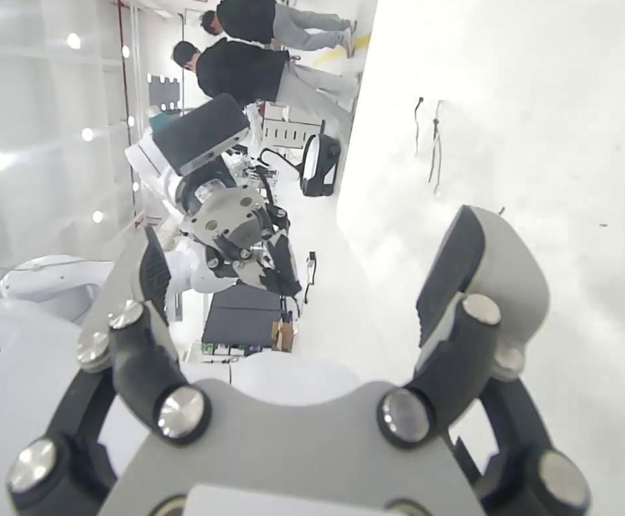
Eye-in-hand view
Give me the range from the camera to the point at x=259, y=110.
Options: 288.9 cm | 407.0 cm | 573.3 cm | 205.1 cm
288.9 cm
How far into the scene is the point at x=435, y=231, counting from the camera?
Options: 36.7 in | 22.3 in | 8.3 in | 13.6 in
13.6 in
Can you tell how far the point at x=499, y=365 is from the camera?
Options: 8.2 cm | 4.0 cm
8.2 cm
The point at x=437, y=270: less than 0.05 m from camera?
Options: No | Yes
No
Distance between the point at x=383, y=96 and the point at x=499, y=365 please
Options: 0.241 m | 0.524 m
0.524 m
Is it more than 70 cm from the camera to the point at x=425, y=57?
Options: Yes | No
No
